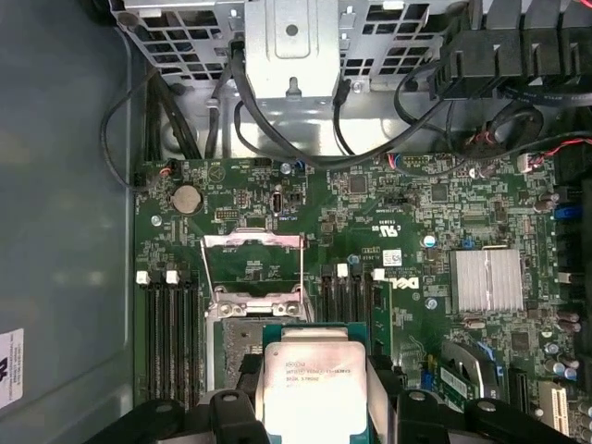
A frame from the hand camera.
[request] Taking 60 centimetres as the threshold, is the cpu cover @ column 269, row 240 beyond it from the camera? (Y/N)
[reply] N.
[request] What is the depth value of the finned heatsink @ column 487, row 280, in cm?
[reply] 24.8 centimetres.
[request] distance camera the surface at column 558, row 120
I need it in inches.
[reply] Maybe 10.2 inches.
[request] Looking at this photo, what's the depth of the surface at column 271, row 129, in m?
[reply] Looks like 0.213 metres.
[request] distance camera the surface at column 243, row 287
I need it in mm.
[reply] I'd estimate 261 millimetres.
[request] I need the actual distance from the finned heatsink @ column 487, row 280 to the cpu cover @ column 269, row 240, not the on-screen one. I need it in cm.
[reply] About 15.2 centimetres.
